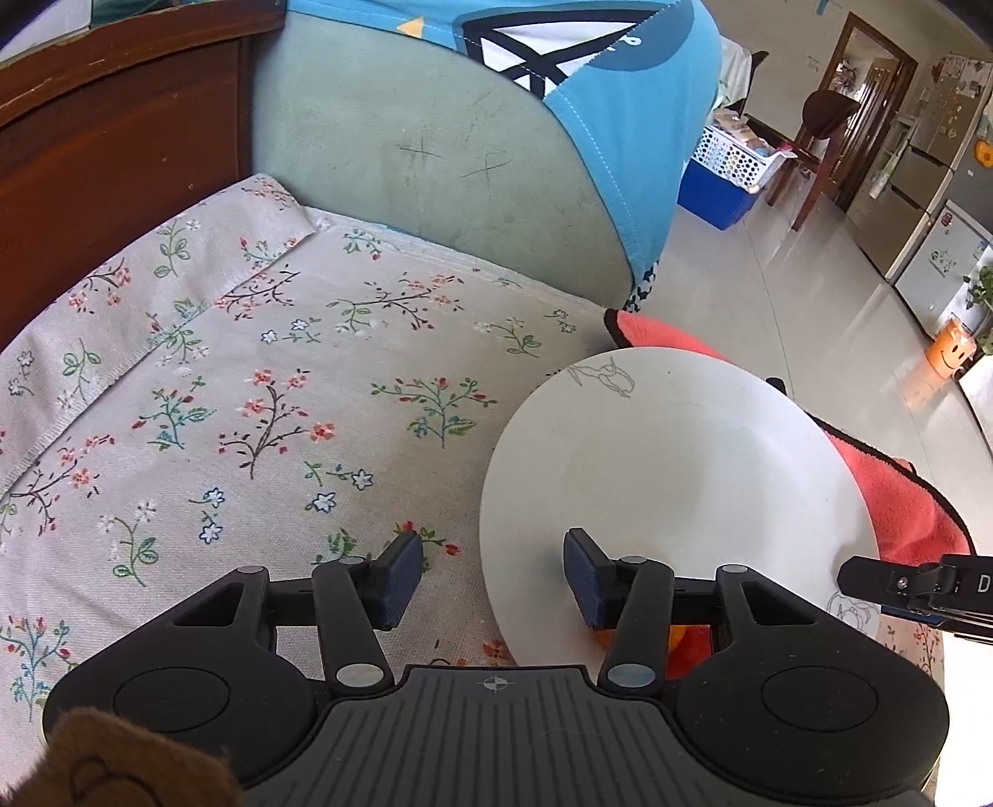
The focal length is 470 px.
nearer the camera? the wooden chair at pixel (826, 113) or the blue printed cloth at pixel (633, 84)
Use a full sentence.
Looking at the wooden chair at pixel (826, 113) and the blue printed cloth at pixel (633, 84), the camera sits closer to the blue printed cloth.
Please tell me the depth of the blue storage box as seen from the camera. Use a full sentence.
The range from the camera to the blue storage box is 138 centimetres.
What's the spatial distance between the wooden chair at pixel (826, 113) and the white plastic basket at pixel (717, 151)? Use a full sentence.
The direct distance between the wooden chair at pixel (826, 113) and the white plastic basket at pixel (717, 151) works out to 105 centimetres.
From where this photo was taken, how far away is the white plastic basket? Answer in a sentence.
The distance from the camera to the white plastic basket comes out to 125 centimetres.
